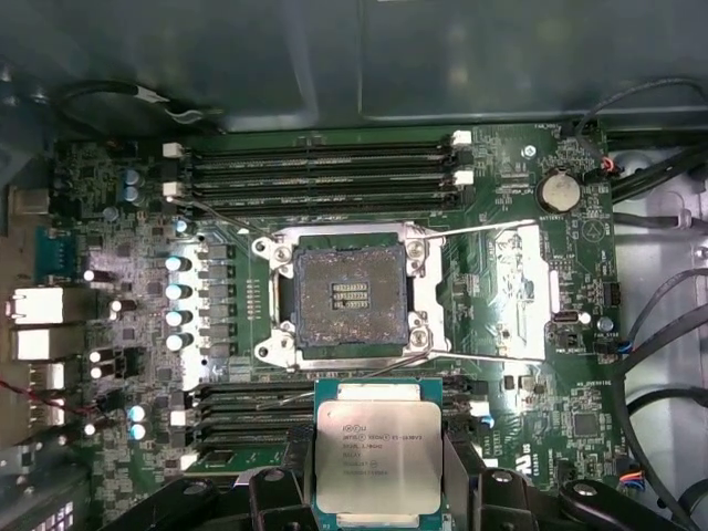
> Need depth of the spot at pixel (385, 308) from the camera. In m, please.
0.230 m
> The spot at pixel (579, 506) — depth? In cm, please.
10.1 cm
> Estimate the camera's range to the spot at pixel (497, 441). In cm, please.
22.9 cm
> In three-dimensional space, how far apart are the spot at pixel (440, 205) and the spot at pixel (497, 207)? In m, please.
0.031 m
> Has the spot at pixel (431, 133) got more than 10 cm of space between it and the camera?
yes
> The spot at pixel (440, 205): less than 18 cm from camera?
no
